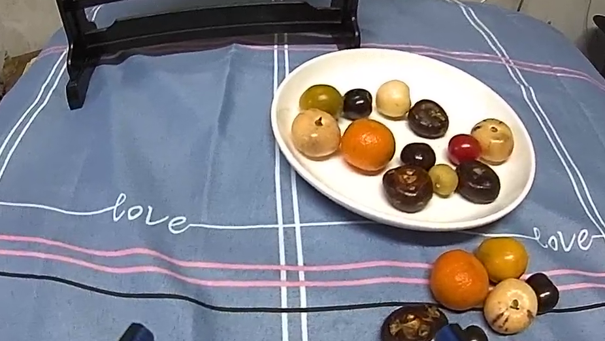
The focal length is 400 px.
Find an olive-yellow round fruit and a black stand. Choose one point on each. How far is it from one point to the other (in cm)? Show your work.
Olive-yellow round fruit: pixel (316, 131), depth ≈ 33.6 cm
Black stand: pixel (305, 22), depth ≈ 46.0 cm
Offset across the image ≈ 17.0 cm
Depth offset = 46.0 - 33.6 = 12.4 cm
Straight-line distance = √(offset across the image² + depth offset²) = √(17.0² + 12.4²) = 21.0 cm
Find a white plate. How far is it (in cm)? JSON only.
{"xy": [468, 102], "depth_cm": 40.3}
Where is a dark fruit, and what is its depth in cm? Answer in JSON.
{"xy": [410, 329], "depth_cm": 24.4}
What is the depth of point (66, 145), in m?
0.366
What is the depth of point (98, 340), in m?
0.249
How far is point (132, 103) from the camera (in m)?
0.406
